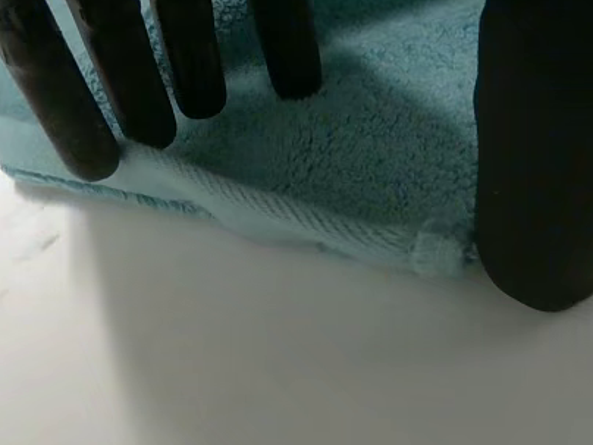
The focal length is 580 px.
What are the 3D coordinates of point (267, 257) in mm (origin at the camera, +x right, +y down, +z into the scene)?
(-7, 8, 133)

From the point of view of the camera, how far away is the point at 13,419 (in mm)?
122

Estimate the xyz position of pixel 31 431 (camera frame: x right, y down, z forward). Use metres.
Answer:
(-0.056, 0.044, 0.119)

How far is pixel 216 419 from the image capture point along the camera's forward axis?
11.0 centimetres

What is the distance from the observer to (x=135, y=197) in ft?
0.518

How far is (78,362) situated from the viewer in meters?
0.128

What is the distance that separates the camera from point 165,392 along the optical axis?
0.117m

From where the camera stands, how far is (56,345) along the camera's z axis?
0.133 m

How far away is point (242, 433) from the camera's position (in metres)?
0.107

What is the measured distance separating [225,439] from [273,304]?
0.030m

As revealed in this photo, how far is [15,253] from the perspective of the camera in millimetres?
164

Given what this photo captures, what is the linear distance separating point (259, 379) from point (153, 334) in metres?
0.028

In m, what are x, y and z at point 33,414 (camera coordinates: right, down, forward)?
(-0.057, 0.041, 0.121)

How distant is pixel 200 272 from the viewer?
0.444 feet
